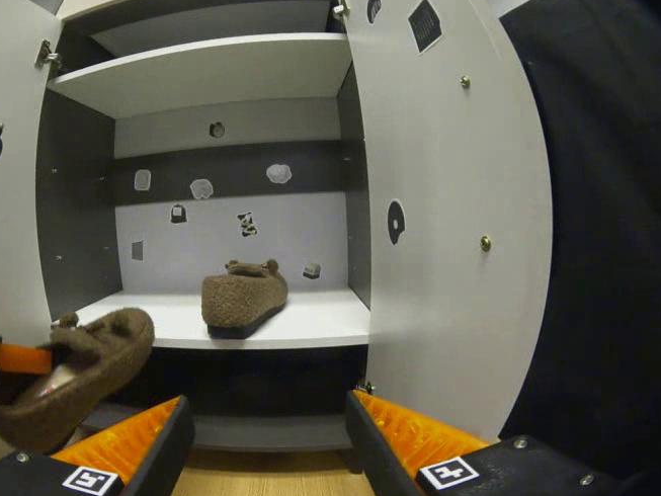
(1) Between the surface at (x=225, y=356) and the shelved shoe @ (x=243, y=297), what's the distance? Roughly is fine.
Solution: The distance is about 40 cm.
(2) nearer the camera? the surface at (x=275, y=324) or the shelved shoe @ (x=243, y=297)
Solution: It looks like the shelved shoe @ (x=243, y=297) is nearer.
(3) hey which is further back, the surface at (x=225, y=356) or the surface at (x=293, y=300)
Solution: I think the surface at (x=225, y=356).
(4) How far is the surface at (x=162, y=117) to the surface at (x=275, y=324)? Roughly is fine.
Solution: Estimated: 57 cm.
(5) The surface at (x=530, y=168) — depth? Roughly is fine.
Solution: Approximately 13 cm.
